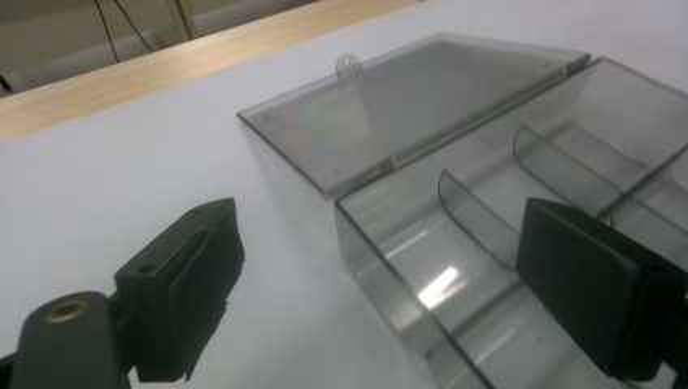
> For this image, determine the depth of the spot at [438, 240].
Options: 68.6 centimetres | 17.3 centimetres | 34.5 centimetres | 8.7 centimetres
17.3 centimetres
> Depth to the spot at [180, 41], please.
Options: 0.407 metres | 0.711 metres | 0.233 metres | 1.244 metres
1.244 metres
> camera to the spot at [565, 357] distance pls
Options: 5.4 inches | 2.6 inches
5.4 inches
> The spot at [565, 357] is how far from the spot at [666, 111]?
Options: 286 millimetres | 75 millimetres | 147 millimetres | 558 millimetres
147 millimetres
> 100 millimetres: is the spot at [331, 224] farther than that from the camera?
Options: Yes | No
Yes
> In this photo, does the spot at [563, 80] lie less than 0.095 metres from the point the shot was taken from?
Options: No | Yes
No
